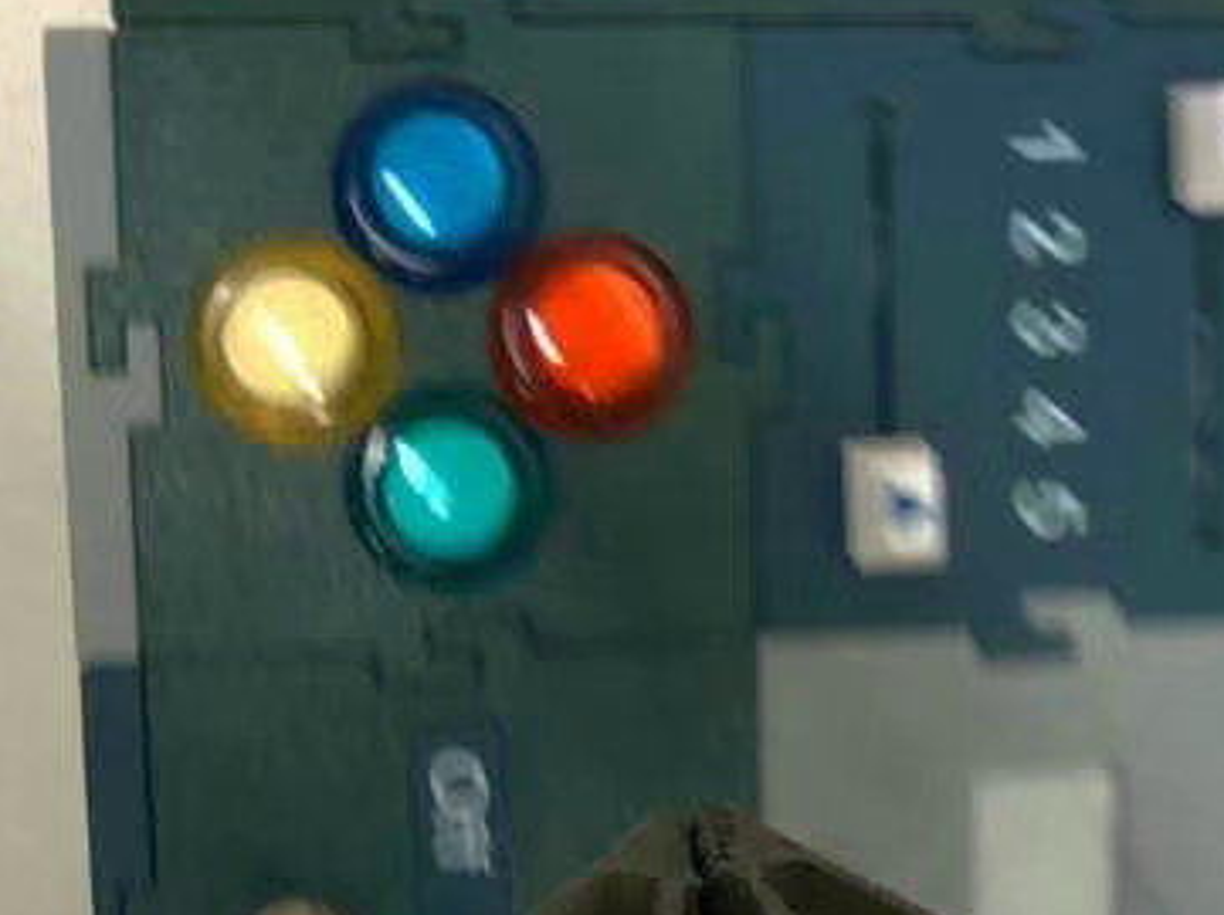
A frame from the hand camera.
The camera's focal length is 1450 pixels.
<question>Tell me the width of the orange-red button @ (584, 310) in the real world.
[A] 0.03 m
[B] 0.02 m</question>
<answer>A</answer>
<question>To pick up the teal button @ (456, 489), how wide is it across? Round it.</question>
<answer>0.02 m</answer>
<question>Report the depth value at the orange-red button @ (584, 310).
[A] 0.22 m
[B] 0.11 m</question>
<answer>A</answer>
